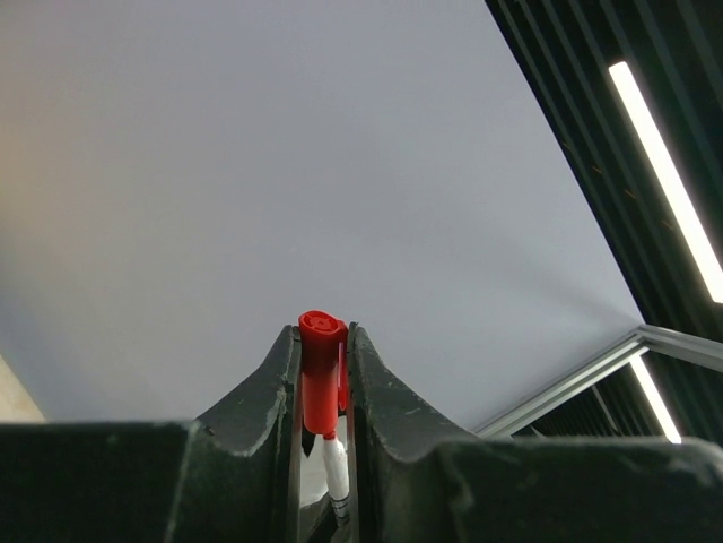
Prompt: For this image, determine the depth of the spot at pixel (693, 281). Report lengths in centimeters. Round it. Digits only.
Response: 253

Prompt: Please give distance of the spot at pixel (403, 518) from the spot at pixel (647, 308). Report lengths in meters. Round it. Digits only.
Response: 3.34

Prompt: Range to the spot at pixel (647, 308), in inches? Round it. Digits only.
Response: 116

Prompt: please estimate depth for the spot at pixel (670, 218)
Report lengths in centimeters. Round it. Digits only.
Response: 247

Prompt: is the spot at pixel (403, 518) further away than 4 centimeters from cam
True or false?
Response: true

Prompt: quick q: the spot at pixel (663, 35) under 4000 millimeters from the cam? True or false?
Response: true

